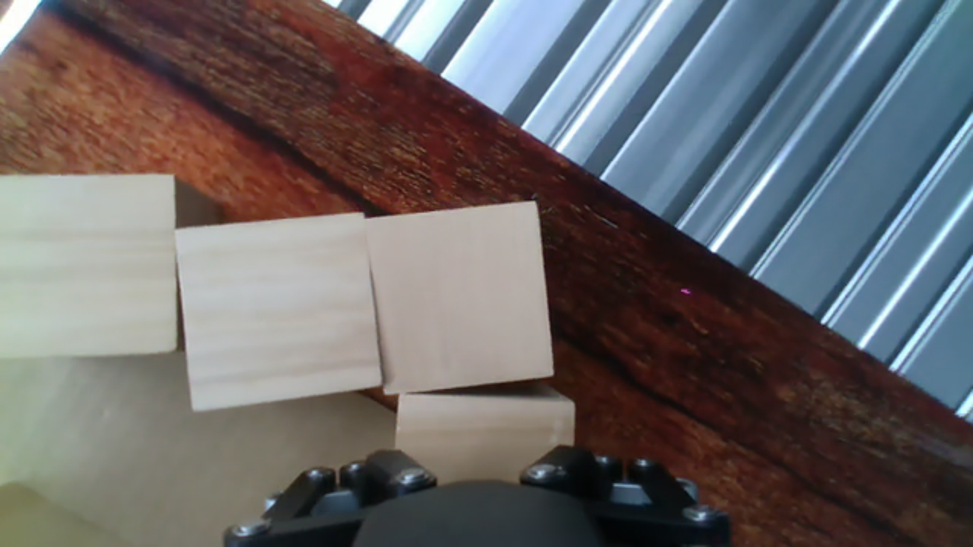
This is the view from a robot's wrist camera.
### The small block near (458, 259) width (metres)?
I'd say 0.056 m.

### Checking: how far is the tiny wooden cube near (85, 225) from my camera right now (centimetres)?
I'd say 21.8 cm.

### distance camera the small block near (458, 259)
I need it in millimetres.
230 mm or so.

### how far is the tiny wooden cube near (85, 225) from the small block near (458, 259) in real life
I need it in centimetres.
It's about 11.8 cm.

